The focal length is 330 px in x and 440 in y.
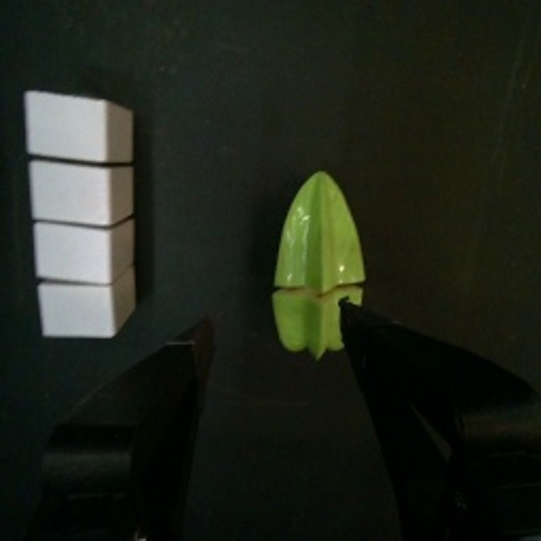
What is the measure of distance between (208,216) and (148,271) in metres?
0.049

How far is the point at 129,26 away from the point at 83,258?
107mm

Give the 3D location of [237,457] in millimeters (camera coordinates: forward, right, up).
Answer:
(254, -26, -107)

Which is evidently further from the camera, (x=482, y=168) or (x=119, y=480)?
(x=482, y=168)

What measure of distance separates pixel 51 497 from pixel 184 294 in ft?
0.528

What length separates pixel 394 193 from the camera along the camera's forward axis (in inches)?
8.80

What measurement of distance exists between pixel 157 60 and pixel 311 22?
0.095m

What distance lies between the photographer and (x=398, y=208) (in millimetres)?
226

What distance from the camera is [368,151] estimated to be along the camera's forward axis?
0.217 m

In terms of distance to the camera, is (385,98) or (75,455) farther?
(385,98)

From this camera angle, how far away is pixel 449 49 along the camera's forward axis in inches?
8.24

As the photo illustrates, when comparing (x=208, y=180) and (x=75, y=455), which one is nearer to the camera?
(x=75, y=455)

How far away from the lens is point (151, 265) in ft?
0.731

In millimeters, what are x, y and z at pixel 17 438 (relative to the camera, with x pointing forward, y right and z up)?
(239, -185, -91)

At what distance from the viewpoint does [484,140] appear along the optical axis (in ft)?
0.726

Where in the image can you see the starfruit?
(313,265)

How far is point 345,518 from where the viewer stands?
0.889 ft

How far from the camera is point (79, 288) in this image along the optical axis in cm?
17.8
